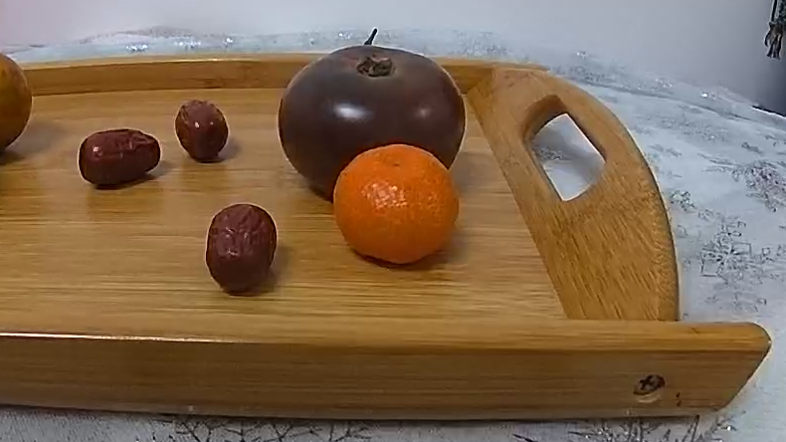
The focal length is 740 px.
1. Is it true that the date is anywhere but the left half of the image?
no
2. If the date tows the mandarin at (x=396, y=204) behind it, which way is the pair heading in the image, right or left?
left
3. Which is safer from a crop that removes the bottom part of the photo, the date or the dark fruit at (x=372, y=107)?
the dark fruit
